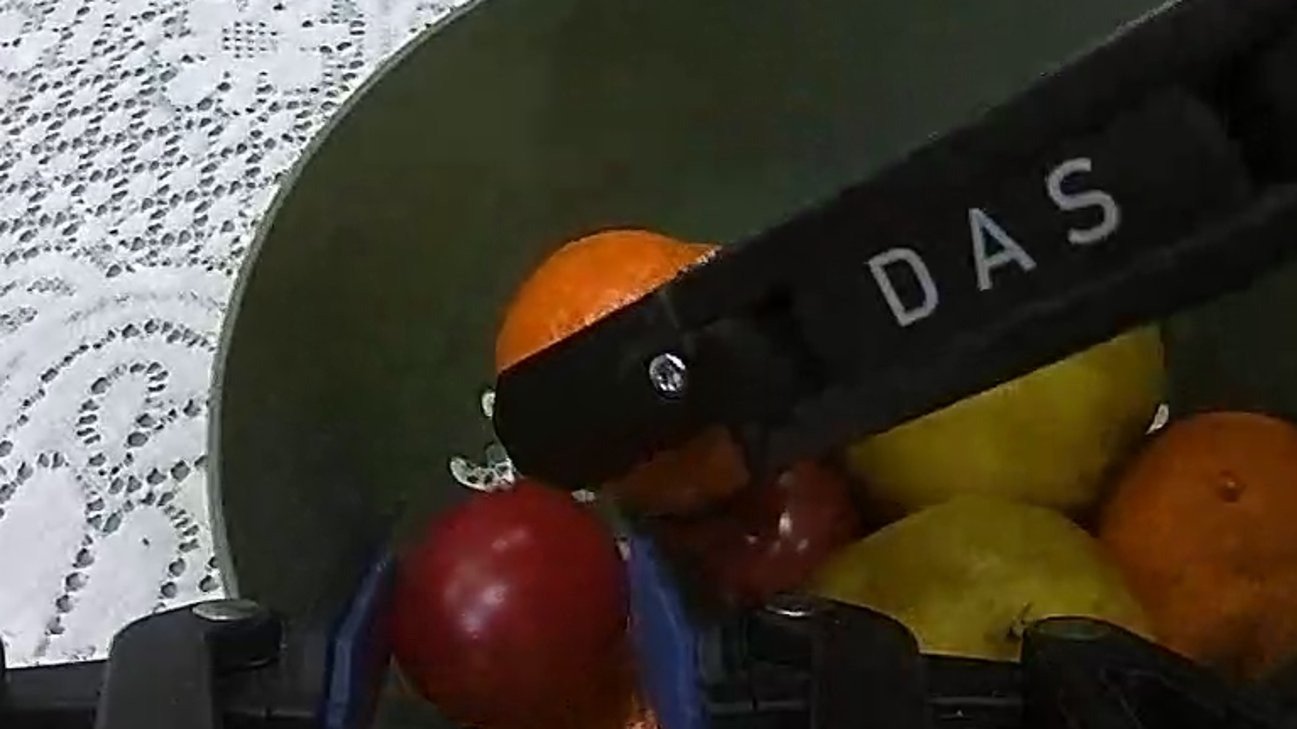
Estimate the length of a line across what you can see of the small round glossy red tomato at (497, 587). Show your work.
Physical span ≈ 2.8 cm
Edge pixels: (448, 510), (569, 701)
Span in the image = √((569 - 448)² + (701 - 510)²) = 226 px
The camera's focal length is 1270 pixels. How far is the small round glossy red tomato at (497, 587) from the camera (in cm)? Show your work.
Depth = focal length · physical span / span in the image = 1270 · 2.8 / 226 = 15.7 cm
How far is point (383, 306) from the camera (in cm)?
20.7
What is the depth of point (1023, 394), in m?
0.191
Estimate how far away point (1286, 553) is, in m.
0.169
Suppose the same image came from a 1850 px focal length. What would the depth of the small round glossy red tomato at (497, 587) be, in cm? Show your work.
Depth = focal length · physical span / span in the image = 1850 · 2.8 / 226 = 22.9 cm
